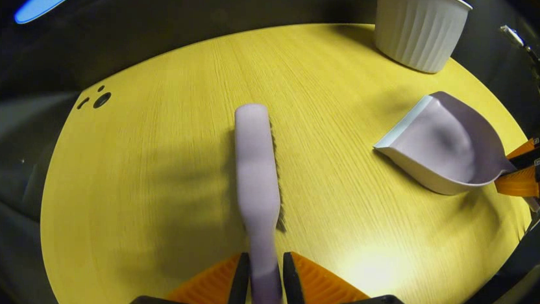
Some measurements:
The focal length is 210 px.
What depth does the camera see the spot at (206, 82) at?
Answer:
31.6 centimetres.
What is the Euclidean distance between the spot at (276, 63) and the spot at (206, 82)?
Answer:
12.5 centimetres.
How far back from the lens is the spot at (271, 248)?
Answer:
12.8 centimetres.
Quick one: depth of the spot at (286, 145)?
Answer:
23.9 centimetres.
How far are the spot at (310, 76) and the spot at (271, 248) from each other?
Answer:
28.5 centimetres.
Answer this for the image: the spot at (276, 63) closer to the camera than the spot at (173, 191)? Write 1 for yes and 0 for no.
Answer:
0
